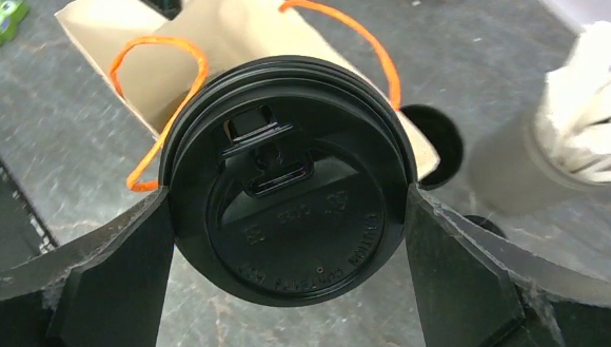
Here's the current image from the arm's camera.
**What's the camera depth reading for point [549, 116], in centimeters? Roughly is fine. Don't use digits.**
Thirty-seven centimetres.

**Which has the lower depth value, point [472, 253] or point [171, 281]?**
Point [472, 253].

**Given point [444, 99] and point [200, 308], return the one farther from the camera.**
Point [444, 99].

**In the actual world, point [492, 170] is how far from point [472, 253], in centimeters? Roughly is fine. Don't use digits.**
Forty-five centimetres.

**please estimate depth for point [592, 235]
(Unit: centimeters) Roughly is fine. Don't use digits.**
Fifty-six centimetres.

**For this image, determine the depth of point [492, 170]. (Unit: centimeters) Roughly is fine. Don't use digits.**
Fifty-one centimetres.

